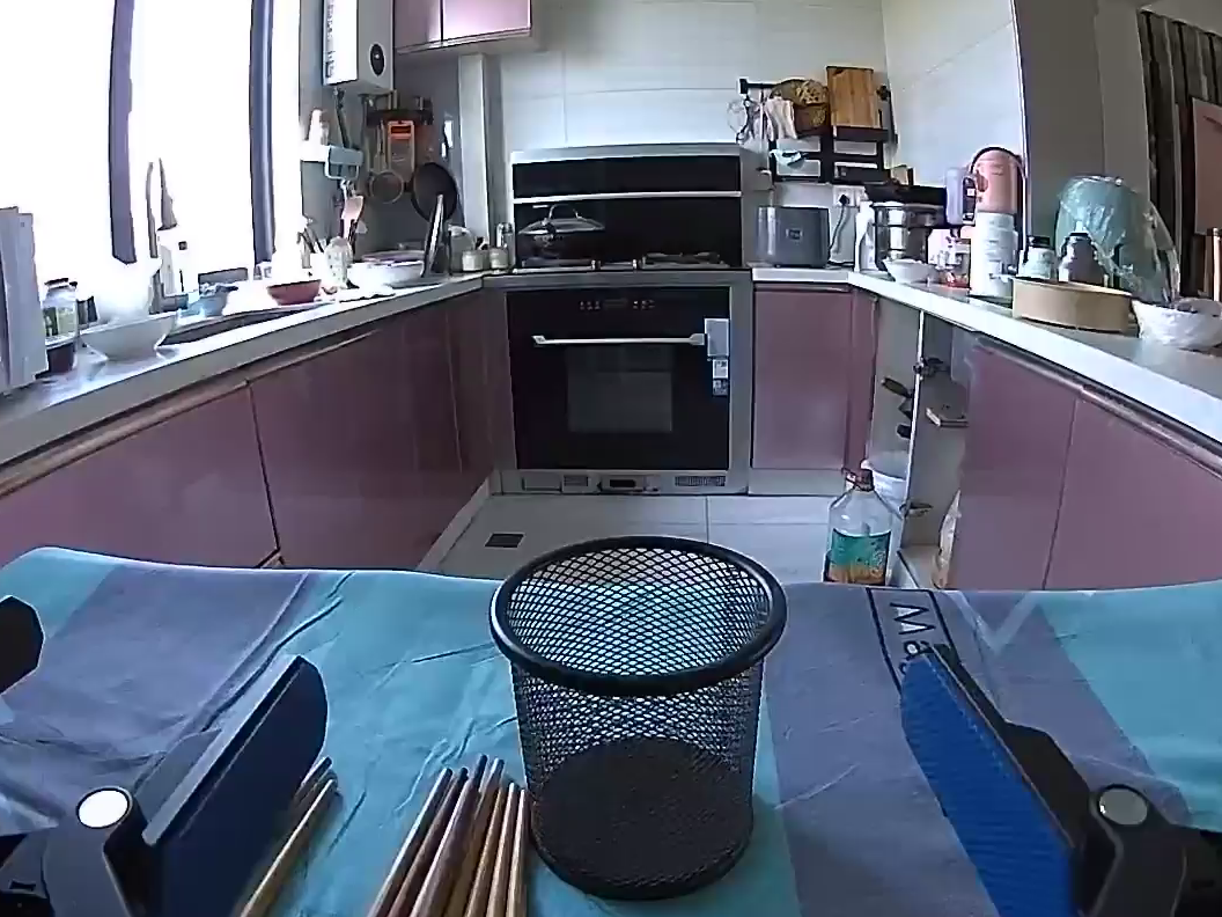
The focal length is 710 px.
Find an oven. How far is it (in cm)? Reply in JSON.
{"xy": [634, 365], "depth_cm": 246.2}
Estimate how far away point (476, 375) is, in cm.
247.9
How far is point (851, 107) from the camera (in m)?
2.53
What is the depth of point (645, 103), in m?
2.68
